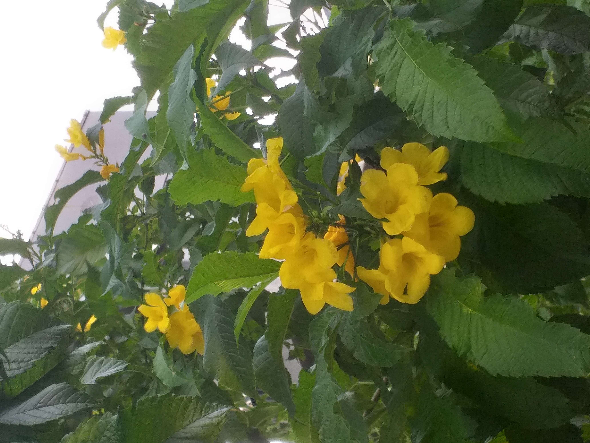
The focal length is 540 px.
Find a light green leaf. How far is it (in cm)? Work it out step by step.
Pixel: (437, 87)
Endpoints: (380, 41), (511, 139)
Apparent span = sqrt((511 - 380)^2 + (139 - 41)^2) = 164 px
Actual span: about 8.9 cm
Distance = focal length * actual span / apparent span = 540 * 8.9 / 164 = 29.3 cm
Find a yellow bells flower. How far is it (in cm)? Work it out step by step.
Pixel: (394, 196)
Endpoints: (364, 171), (416, 214)
Apparent span = sqrt((416 - 364)^2 + (214 - 171)^2) = 67 px
Actual span: about 4.1 cm
Distance = focal length * actual span / apparent span = 540 * 4.1 / 67 = 33.0 cm
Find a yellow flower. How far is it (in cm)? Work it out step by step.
Pixel: (403, 270)
Endpoints: (361, 279), (444, 260)
Apparent span = sqrt((444 - 361)^2 + (279 - 260)^2) = 85 px
Actual span: about 5.2 cm
Distance = focal length * actual span / apparent span = 540 * 5.2 / 85 = 33.0 cm
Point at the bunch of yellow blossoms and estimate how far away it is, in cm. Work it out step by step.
Pixel: (292, 236)
Endpoints: (254, 158), (338, 308)
Apparent span = sqrt((338 - 254)^2 + (308 - 158)^2) = 172 px
Actual span: about 10.8 cm
Distance = focal length * actual span / apparent span = 540 * 10.8 / 172 = 33.9 cm
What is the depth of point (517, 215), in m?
0.360
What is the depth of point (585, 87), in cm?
41.7
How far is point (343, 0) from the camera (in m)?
0.409
